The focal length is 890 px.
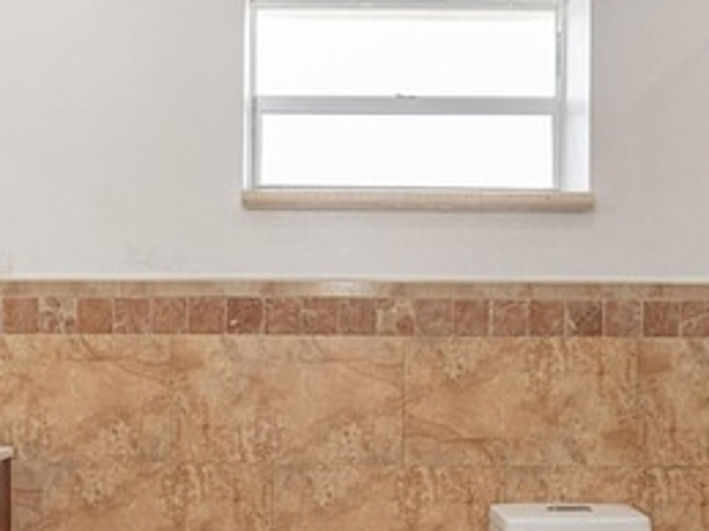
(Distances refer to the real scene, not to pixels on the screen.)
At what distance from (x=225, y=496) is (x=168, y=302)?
1.71 feet

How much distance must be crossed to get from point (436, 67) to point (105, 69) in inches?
35.2

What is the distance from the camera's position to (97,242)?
7.42ft

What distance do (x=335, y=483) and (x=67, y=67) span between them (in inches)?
50.1

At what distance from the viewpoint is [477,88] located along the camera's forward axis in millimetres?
2545

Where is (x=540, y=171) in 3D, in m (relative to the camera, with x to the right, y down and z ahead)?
(0.50, -0.25, 2.53)

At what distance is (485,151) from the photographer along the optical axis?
8.29ft

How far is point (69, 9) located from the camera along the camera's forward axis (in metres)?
2.32

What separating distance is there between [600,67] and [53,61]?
4.60ft

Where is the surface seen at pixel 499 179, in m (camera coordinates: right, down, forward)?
(0.39, -0.23, 2.52)

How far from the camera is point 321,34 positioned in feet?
8.29

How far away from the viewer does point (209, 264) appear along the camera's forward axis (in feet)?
7.46

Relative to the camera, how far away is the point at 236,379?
2.24 metres

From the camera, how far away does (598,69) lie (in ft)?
7.90

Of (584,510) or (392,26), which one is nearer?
(584,510)

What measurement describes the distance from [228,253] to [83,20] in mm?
707

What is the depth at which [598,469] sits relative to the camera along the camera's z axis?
228 centimetres

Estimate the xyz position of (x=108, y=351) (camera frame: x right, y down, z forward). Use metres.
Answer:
(-0.64, 0.22, 2.22)

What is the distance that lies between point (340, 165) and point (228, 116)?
35 centimetres
